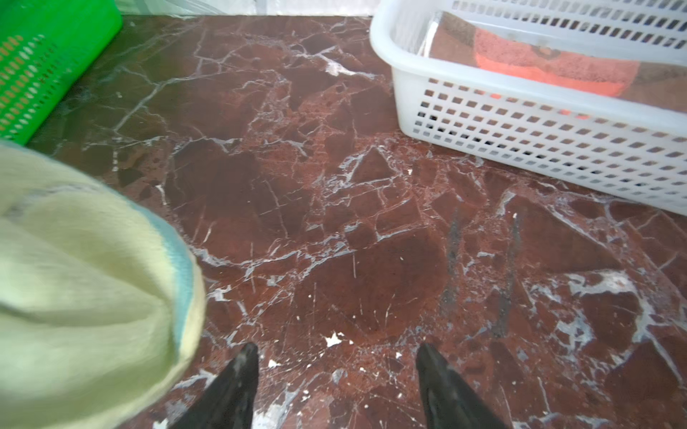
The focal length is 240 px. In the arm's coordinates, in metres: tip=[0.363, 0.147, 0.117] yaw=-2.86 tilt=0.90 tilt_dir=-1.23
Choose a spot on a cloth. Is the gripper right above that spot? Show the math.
Cloth: pixel (578, 73)
Where the gripper would land: (343, 344)
Offset right in the image ≈ 0.251 m
Offset up in the image ≈ 0.235 m
Image right, in the arm's axes = (cos(yaw), sin(yaw)) = (cos(-2.86), sin(-2.86)) = (-0.961, -0.278)
Image up, in the arm's axes = (-sin(yaw), cos(yaw)) = (0.278, -0.961)
Move = offset right * image right + offset up * image up = 0.251 * (-0.961, -0.278) + 0.235 * (0.278, -0.961) = (-0.176, -0.296) m
New position = tip + move = (0.363, 0.147) + (-0.176, -0.296) = (0.187, -0.149) m
Length of the move = sqrt((-0.176)^2 + (-0.296)^2) = 0.344 m
Lined up (within 0.02 m)? 0.344 >= 0.02, so no
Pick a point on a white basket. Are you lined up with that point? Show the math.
White basket: pixel (612, 145)
Where the gripper would land: (343, 344)
Offset right in the image ≈ 0.191 m
Offset up in the image ≈ 0.116 m
Image right, in the arm's axes = (cos(yaw), sin(yaw)) = (cos(-2.86), sin(-2.86)) = (-0.961, -0.278)
Image up, in the arm's axes = (-sin(yaw), cos(yaw)) = (0.278, -0.961)
Move = offset right * image right + offset up * image up = 0.191 * (-0.961, -0.278) + 0.116 * (0.278, -0.961) = (-0.151, -0.165) m
New position = tip + move = (0.363, 0.147) + (-0.151, -0.165) = (0.212, -0.018) m
Length of the move = sqrt((-0.151)^2 + (-0.165)^2) = 0.224 m
Lined up (within 0.02 m)? 0.224 >= 0.02, so no
